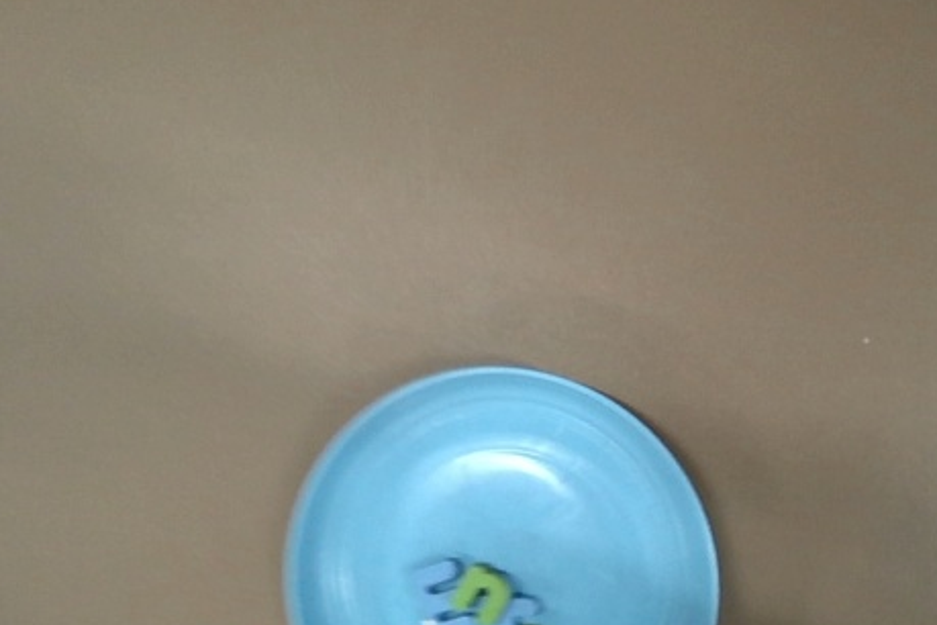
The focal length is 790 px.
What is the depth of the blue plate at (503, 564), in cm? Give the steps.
Physical span ≈ 19.8 cm
Opposite edges: (286, 584), (717, 584)
Apparent span = 717 - 286 = 431 px
Depth = focal length * physical span / apparent span = 790 * 19.8 / 431 = 36.3 cm
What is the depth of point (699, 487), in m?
0.37
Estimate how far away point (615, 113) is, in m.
0.37
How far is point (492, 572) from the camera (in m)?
0.38
